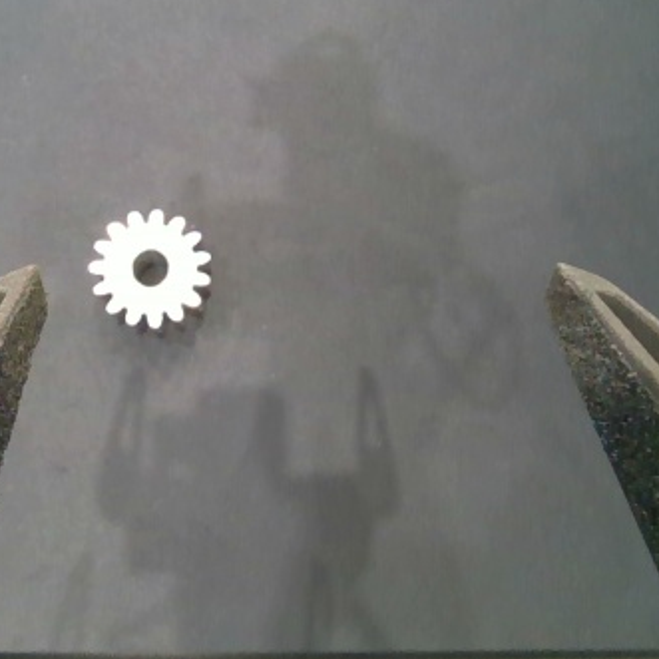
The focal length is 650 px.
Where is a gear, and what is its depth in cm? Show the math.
Location: (150, 265)
Endpoints: (88, 268), (200, 268)
Span in pixels = 200 − 88 = 112 px
Real span ≈ 4.7 cm
Depth = focal length × real span ÷ span in pixels = 650 × 4.7 ÷ 112 = 27.3 cm
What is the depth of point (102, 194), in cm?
30.4
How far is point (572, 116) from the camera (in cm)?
31.5
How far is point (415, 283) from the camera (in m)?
0.30
